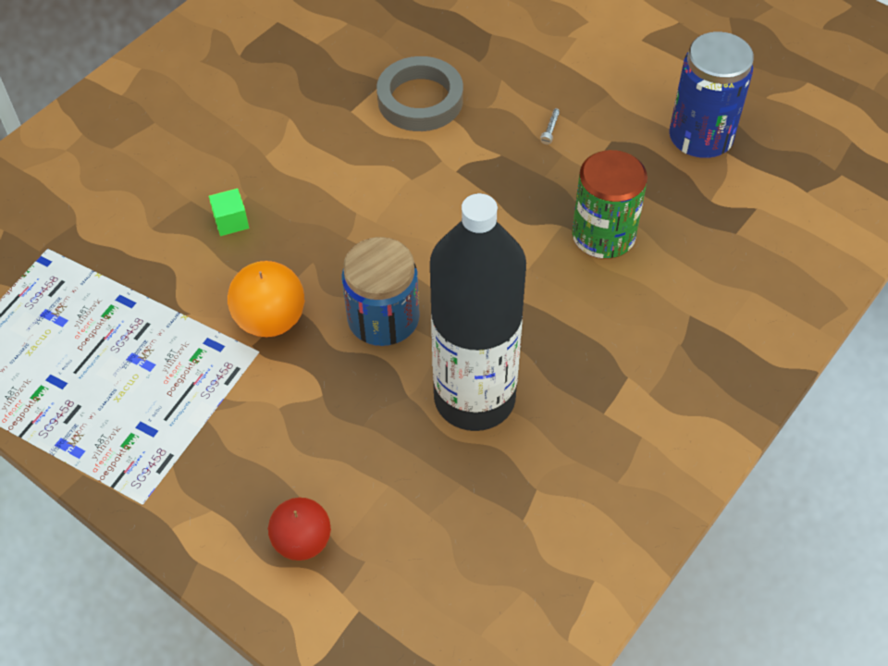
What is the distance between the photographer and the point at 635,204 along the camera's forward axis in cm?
131.0

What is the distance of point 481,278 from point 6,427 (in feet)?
1.828

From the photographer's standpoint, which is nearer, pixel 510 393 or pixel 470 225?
pixel 470 225

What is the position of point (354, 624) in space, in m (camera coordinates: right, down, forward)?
(-0.085, 0.278, 1.139)

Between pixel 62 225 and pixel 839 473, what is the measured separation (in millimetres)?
1368

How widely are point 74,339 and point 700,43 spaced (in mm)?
783

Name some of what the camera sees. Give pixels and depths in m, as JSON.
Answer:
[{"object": "can", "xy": [609, 203], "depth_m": 1.295}]

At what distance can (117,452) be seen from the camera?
48.98 inches

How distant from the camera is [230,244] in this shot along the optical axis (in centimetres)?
139.6

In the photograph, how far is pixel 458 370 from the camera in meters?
1.163

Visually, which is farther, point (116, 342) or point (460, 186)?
point (460, 186)

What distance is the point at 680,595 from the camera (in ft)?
6.422

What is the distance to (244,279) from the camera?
1276 millimetres

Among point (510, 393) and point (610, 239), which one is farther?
point (610, 239)

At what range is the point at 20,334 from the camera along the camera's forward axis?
132.8cm

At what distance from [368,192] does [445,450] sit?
14.24 inches

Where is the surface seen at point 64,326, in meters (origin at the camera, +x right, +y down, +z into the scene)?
(-0.423, -0.008, 1.334)

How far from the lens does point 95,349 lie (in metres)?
1.316
